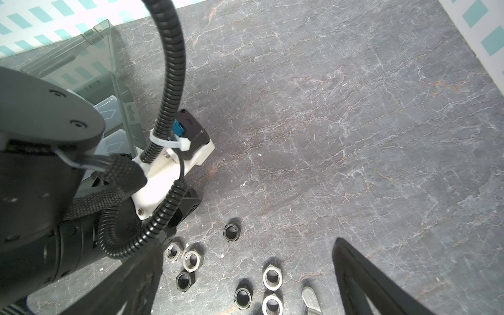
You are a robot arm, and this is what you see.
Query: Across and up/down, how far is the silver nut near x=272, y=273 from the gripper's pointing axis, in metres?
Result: The gripper should go 0.032 m to the right and 0.140 m down.
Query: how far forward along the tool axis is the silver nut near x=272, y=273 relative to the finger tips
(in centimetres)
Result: Looks like 7.0 cm.
